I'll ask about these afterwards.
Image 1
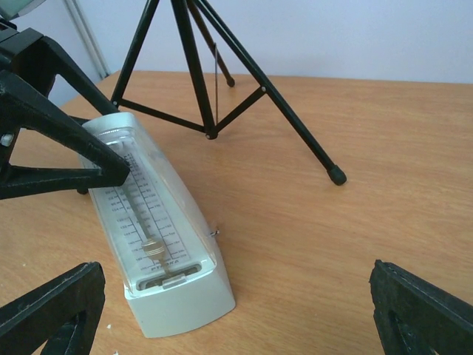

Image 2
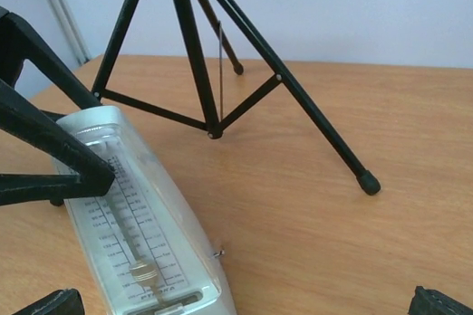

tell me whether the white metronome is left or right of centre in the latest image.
left

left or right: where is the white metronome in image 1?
left

